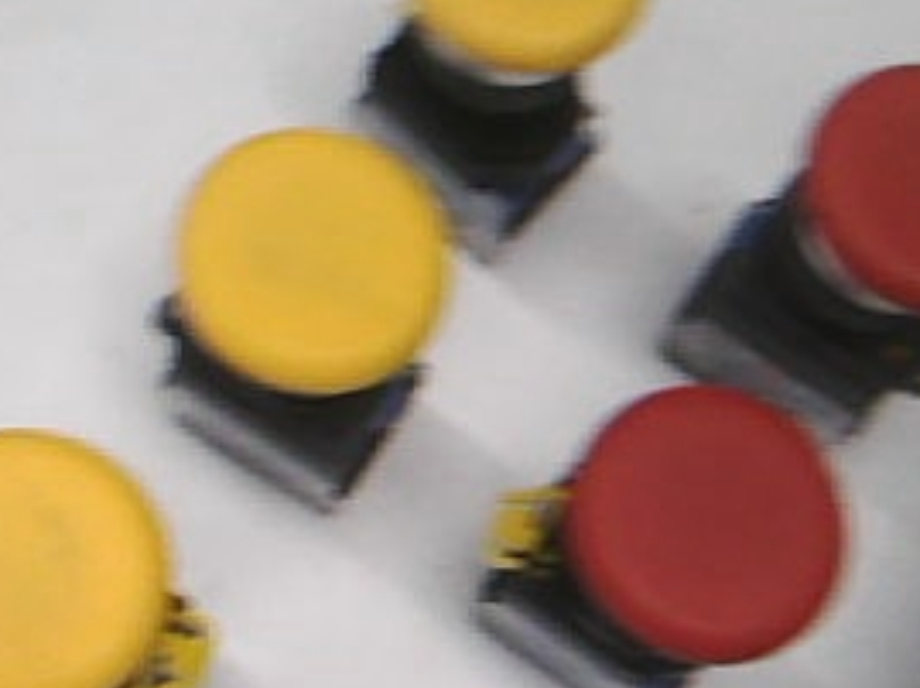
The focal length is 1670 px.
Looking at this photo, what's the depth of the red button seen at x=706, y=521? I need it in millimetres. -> 223 mm
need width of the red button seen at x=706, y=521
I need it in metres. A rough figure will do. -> 0.04 m
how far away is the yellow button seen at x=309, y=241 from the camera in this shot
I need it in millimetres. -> 228 mm
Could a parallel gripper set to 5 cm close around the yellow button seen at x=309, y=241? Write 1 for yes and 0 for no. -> 1
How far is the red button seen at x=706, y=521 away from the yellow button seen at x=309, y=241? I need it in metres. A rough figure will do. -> 0.07 m
